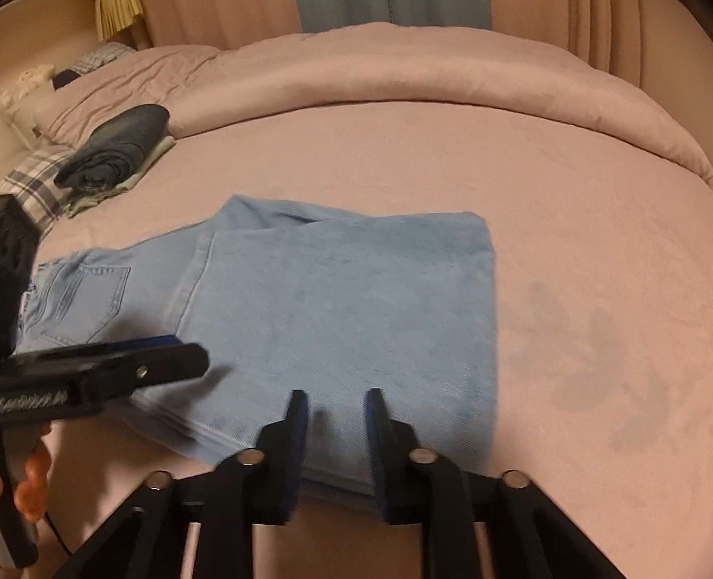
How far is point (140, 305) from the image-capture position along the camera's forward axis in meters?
0.205

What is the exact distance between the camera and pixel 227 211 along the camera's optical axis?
25.1 centimetres

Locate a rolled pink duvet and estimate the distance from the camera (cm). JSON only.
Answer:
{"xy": [442, 85], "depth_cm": 40.5}

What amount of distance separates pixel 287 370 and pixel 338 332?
0.110ft

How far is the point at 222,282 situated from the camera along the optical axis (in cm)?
20.2

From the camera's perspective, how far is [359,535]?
104mm

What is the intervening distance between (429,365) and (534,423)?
0.211 ft

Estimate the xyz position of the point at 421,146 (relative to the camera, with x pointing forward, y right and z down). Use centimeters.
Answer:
(33.1, 7.7, -16.8)

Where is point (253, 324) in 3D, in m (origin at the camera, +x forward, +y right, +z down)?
(0.177, -0.061, 0.020)

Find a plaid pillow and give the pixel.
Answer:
[34,180]

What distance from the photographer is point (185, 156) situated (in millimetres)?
455

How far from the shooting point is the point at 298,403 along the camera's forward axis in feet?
0.343

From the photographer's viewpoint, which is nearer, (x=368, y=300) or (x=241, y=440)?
(x=241, y=440)

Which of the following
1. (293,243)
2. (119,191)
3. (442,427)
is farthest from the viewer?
(119,191)

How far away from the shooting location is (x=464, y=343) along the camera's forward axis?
151 mm

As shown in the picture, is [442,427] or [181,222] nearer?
[442,427]

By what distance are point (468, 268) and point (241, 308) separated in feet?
0.464

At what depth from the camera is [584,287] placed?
0.579 ft

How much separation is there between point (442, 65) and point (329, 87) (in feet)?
0.627
